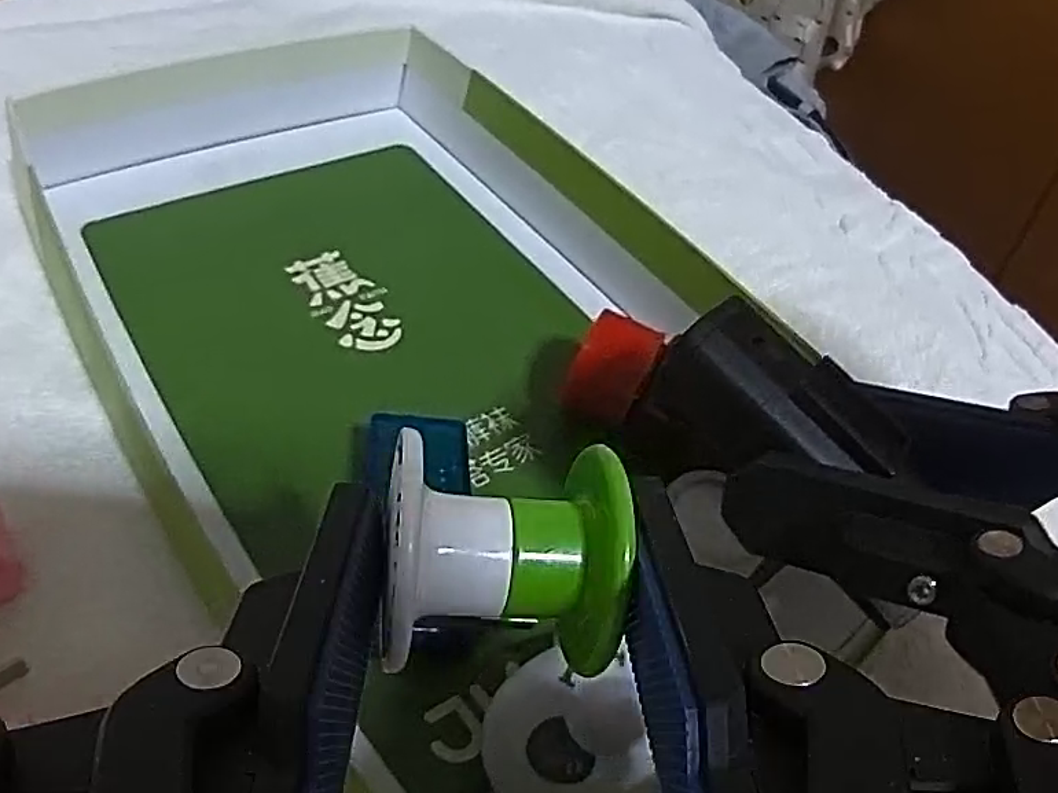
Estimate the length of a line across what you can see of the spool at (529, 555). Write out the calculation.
True size ≈ 3.0 cm
Endpoints: (388, 549), (634, 561)
Apparent size = sqrt((634 - 388)^2 + (561 - 549)^2) = 246 px
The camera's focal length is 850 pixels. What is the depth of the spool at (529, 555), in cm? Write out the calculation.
Distance from the camera = focal length * true size / apparent size = 850 * 3.0 / 246 = 10.4 cm
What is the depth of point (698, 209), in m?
0.301
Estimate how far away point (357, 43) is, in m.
0.282
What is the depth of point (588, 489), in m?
0.109
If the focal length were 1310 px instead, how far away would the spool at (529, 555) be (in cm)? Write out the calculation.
Distance from the camera = focal length * true size / apparent size = 1310 * 3.0 / 246 = 16.0 cm
